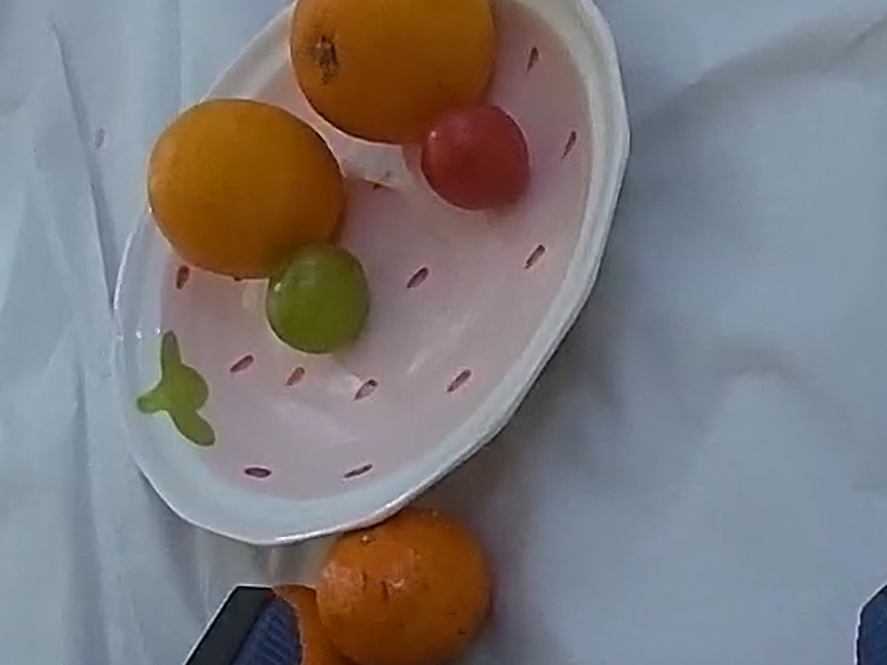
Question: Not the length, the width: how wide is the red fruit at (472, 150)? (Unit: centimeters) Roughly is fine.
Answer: 3 centimeters, roughly.

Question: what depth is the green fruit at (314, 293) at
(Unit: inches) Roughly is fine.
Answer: About 11 inches from the camera.

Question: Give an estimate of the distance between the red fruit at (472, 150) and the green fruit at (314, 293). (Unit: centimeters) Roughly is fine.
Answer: It comes to 6 centimeters.

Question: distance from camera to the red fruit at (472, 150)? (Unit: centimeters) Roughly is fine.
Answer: 26 centimeters from the camera.

